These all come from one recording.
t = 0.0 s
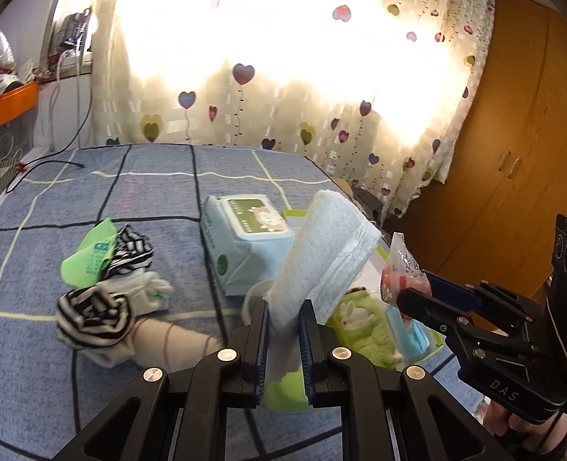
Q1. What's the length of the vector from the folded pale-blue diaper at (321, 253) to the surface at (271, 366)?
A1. Estimated: 0.070 metres.

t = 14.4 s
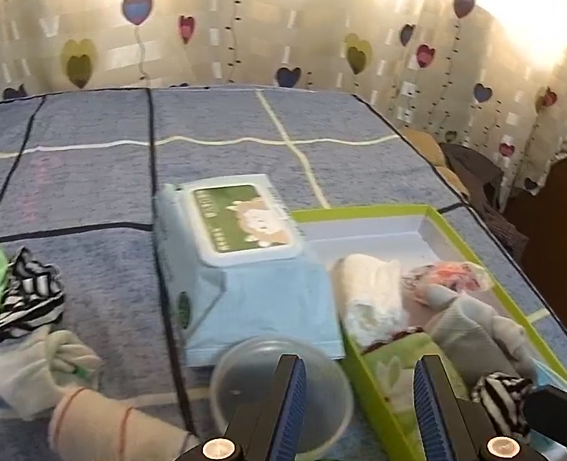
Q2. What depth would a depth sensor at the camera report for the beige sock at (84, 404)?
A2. Estimated at 0.185 metres.

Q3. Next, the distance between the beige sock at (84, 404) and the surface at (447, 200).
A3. 0.413 metres

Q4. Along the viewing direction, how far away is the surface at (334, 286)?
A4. About 0.298 metres.

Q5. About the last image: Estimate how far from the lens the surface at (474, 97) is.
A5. I'd estimate 0.888 metres.

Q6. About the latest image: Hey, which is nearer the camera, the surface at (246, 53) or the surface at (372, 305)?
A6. It's the surface at (372, 305).

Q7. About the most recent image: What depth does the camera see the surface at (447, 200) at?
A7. 0.452 metres, roughly.

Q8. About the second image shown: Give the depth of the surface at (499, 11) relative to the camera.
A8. 0.733 metres.

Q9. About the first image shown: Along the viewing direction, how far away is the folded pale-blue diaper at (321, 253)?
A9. 0.114 metres.

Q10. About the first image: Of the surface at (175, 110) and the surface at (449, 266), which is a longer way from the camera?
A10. I'd go with the surface at (449, 266).

